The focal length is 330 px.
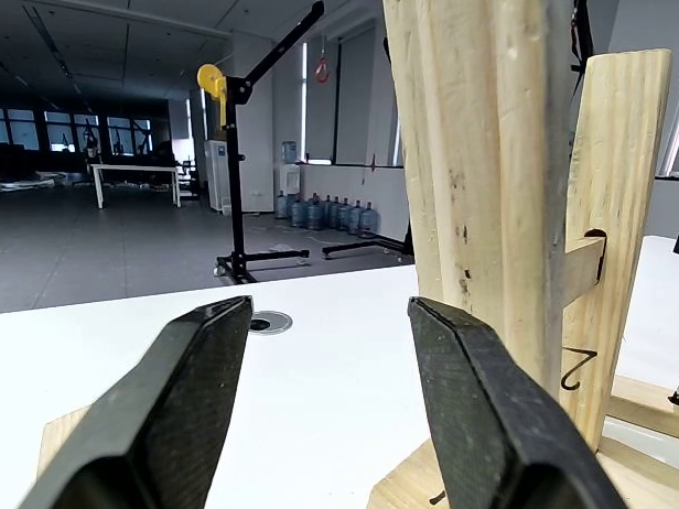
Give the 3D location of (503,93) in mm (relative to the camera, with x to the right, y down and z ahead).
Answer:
(35, -34, 74)

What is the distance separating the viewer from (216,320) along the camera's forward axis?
7.6cm

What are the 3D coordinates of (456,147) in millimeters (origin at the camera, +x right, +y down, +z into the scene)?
(28, -26, 83)

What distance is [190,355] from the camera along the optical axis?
0.063 m

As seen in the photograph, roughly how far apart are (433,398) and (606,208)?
16.6 centimetres

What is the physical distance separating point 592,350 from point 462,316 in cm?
15.2

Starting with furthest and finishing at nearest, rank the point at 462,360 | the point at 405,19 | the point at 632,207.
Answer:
the point at 632,207 → the point at 405,19 → the point at 462,360

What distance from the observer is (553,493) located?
4.5 cm

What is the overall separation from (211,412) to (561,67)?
103 millimetres

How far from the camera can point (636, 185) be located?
6.79 inches

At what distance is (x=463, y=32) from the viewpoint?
0.075m

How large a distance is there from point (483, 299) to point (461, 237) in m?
0.019

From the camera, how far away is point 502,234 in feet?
0.275

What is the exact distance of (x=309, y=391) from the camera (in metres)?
0.261

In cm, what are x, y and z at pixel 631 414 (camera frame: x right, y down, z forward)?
(21.9, 12.1, 24.3)

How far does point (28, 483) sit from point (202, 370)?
20.5 centimetres

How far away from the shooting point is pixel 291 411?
238 millimetres

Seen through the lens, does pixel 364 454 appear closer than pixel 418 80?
No

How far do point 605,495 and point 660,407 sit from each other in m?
0.286

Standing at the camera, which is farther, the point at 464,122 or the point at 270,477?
the point at 270,477

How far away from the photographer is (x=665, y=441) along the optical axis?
0.224 meters

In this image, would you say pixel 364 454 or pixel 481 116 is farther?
pixel 364 454

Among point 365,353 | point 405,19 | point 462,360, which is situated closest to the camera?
point 462,360
